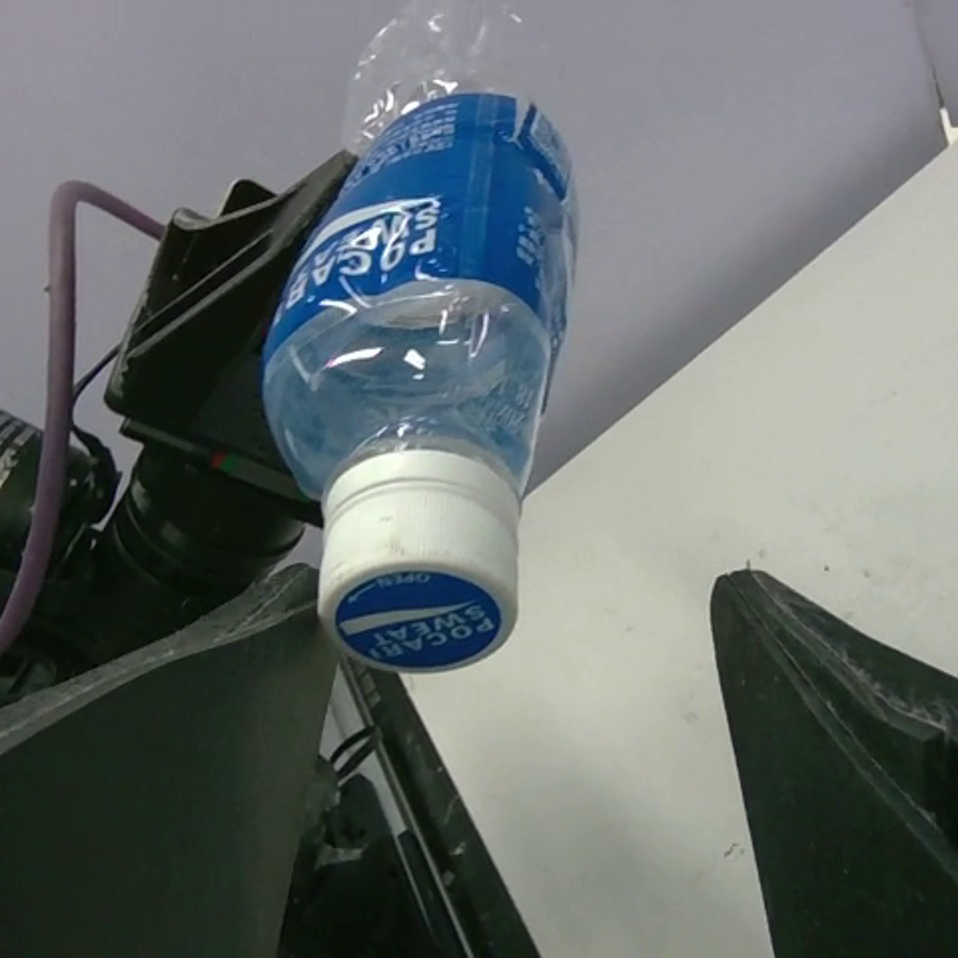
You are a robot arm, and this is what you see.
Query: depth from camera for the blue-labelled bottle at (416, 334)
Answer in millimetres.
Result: 139 mm
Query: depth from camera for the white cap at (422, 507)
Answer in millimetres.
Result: 124 mm
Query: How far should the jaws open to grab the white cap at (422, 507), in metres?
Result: 0.028 m
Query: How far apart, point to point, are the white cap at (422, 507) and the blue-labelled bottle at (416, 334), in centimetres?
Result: 3.1 cm
